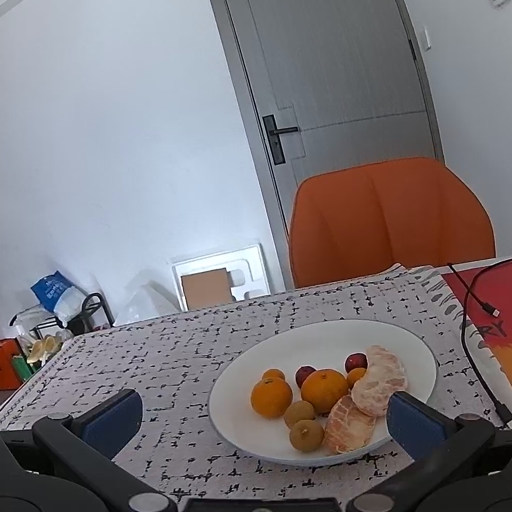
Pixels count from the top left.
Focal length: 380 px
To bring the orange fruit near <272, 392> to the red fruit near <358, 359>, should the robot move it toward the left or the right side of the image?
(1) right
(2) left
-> 1
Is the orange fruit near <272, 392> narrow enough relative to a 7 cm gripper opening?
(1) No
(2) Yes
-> 2
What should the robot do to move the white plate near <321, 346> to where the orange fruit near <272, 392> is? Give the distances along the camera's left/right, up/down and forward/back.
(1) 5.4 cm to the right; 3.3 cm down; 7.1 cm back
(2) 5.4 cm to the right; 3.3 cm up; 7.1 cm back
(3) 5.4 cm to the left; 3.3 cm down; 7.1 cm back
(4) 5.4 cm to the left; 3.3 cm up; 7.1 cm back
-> 3
